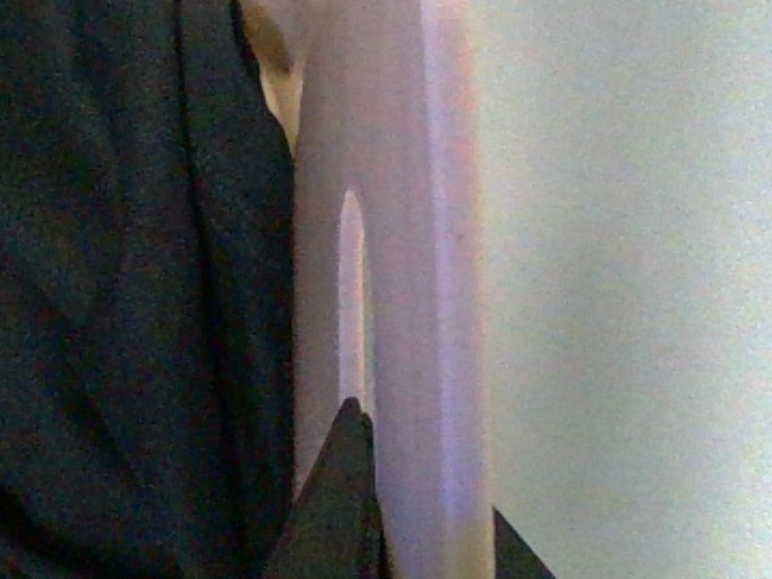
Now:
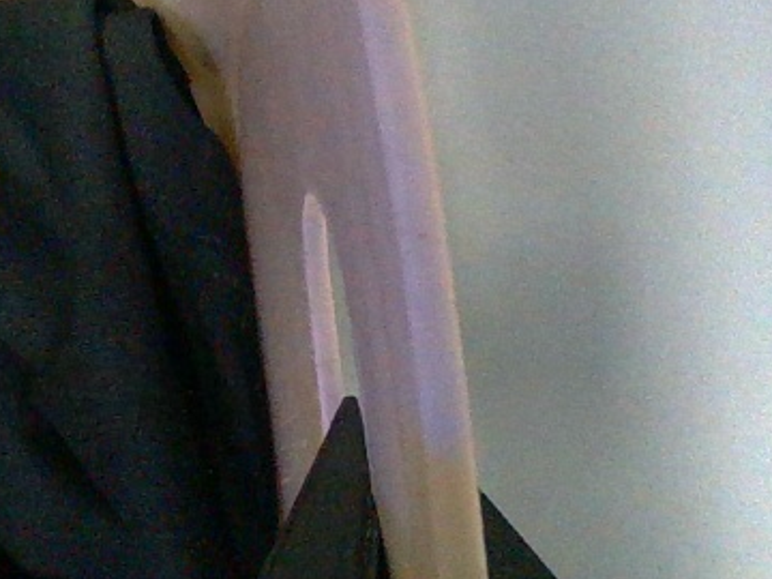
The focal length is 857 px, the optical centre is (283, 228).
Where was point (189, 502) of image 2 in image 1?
moved
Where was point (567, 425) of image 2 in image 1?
hidden
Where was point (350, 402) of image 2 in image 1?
on the gripper
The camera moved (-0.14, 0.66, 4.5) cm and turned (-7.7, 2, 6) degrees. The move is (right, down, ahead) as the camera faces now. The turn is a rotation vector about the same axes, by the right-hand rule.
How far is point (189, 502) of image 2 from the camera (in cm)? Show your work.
Same point in image 1: it moved, so can't triangulate
Estimated depth ≈ 17.8 cm
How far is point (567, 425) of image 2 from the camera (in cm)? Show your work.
Same point in image 1: hidden, so can't triangulate
Estimated depth ≈ 24.6 cm
